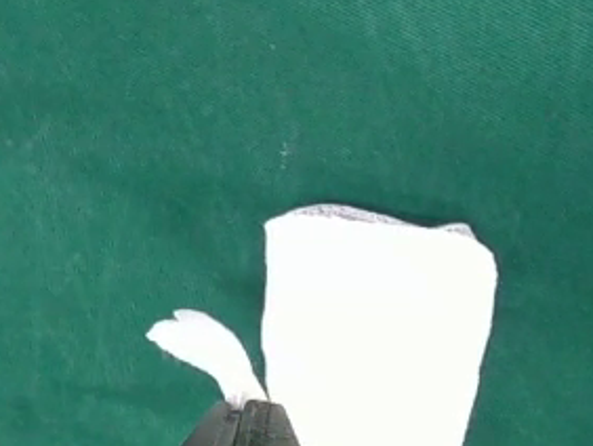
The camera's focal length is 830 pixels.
[request] Please determine whether pixel (207, 402) is closer to the camera than pixel (558, 276). (Y/N)
[reply] N.
[request] Estimate the distance from the camera to the gauze square at (377, 354).
[reply] 0.191 metres.
[request] pixel (551, 352) further than 0.1 metres from cam
(Y/N)
[reply] Y.
[request] How far away from the viewer does pixel (497, 228) sit?
[reply] 0.176 metres.
